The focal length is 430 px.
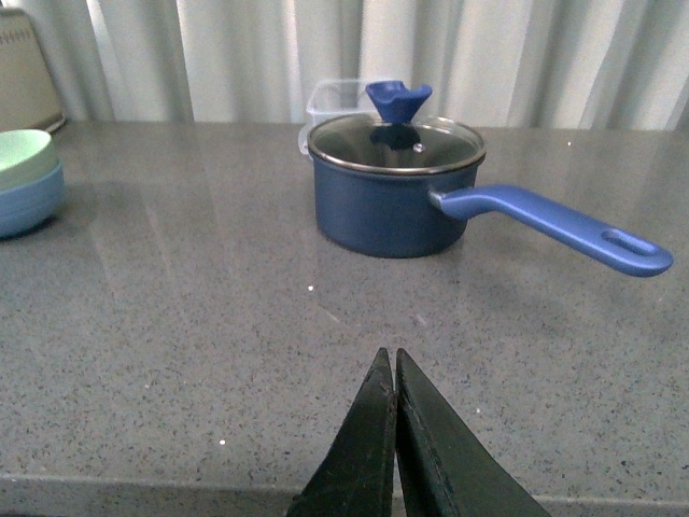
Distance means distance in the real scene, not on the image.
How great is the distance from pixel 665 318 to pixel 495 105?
1.739 feet

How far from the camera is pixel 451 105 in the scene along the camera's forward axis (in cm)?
76.5

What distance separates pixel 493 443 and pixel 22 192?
45.9 cm

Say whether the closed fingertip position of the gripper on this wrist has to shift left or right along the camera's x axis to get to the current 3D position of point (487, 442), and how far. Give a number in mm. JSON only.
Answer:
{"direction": "right", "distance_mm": 74}

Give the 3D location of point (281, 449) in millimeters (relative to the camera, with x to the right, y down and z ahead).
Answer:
(-36, 106, 242)

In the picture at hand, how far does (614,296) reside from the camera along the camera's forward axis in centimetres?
35.8

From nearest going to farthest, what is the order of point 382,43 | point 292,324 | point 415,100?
1. point 292,324
2. point 415,100
3. point 382,43

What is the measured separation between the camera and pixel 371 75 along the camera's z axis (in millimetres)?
736

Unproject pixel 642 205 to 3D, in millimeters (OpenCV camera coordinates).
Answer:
(355, -70, 508)

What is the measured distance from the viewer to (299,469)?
233mm

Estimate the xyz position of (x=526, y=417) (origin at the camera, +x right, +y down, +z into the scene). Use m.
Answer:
(0.111, 0.093, 0.259)

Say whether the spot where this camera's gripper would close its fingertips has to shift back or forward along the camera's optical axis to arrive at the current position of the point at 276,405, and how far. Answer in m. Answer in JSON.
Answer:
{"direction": "forward", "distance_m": 0.167}

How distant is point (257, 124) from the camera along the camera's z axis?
78.6 cm

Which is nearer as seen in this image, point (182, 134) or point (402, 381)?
point (402, 381)

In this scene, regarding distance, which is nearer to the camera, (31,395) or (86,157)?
(31,395)

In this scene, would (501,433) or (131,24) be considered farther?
(131,24)

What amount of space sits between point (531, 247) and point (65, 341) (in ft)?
1.359

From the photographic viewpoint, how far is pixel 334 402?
10.60 inches

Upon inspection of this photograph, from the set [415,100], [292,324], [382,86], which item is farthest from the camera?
[382,86]

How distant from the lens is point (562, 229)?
0.260m

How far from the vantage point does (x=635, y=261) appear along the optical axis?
22.8 centimetres

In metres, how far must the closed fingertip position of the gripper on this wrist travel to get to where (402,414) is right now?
0.021

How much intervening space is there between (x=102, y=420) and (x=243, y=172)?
39.8 centimetres

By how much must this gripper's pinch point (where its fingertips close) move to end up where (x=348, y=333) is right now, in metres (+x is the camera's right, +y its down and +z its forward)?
(-0.005, 0.030, 0.222)

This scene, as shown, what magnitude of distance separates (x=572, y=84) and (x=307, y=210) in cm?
56.5

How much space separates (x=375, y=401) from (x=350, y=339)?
0.781ft

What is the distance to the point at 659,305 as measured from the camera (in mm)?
348
